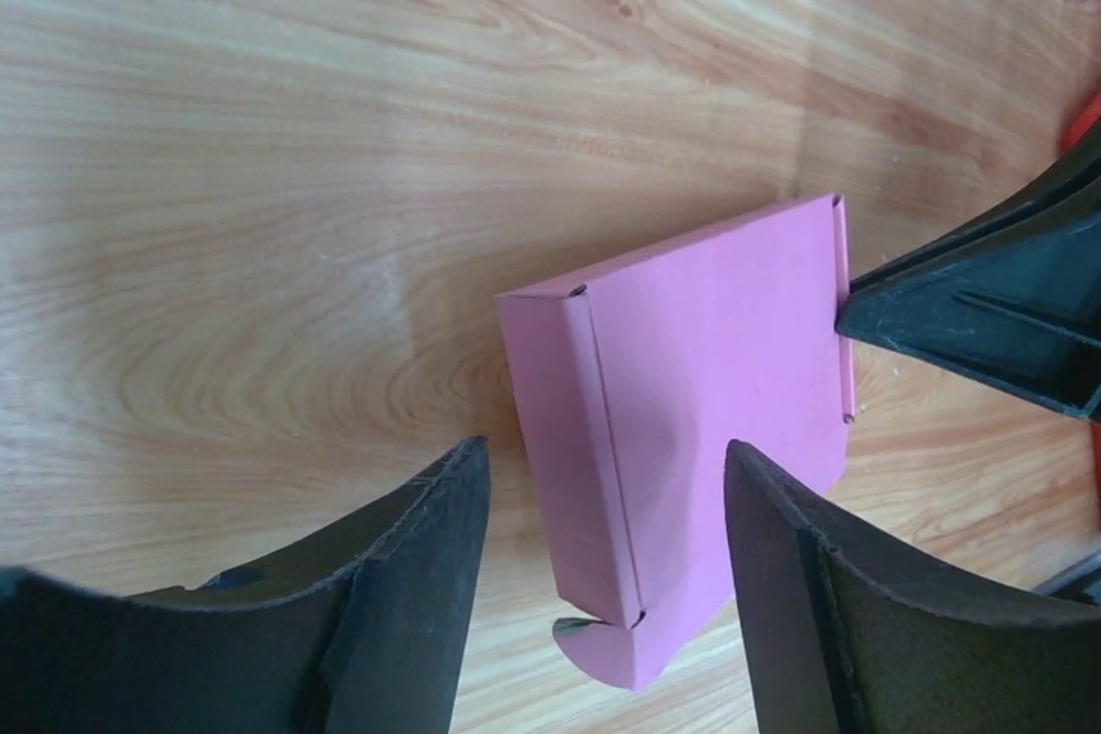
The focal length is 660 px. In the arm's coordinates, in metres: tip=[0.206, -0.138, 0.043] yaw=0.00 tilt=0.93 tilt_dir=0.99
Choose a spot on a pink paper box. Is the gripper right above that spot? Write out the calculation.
Pink paper box: pixel (678, 350)
Going straight down, the gripper lands at: (605, 450)
Gap right in the image ≈ 0.019 m
Gap up in the image ≈ 0.022 m
Image right, in the arm's axes = (cos(yaw), sin(yaw)) = (cos(0.00), sin(0.00)) = (1.000, 0.000)
Image up, in the arm's axes = (-sin(yaw), cos(yaw)) = (0.000, 1.000)
Move = gap right × image right + gap up × image up = 0.019 × (1.000, 0.000) + 0.022 × (0.000, 1.000) = (0.019, 0.022) m
New position = tip + move = (0.206, -0.138) + (0.019, 0.022) = (0.225, -0.116) m
Length of the move = √(0.019² + 0.022²) = 0.029 m
Lined up (within 0.02 m)? 0.029 ≥ 0.02, so no
